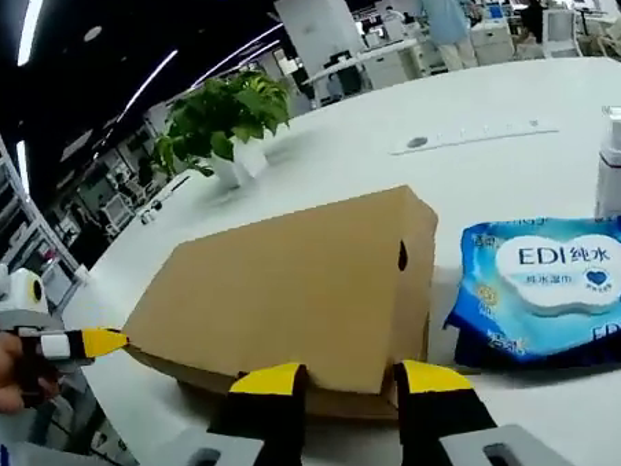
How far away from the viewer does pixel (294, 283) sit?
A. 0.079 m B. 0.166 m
B. 0.166 m
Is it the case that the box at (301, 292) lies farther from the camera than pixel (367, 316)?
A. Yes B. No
A. Yes
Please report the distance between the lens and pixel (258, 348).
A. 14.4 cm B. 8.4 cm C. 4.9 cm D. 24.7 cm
A. 14.4 cm
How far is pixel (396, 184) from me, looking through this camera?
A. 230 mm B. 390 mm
B. 390 mm
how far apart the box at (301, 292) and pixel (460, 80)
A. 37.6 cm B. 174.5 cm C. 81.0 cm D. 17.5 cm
C. 81.0 cm
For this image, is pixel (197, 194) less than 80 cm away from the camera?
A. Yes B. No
B. No
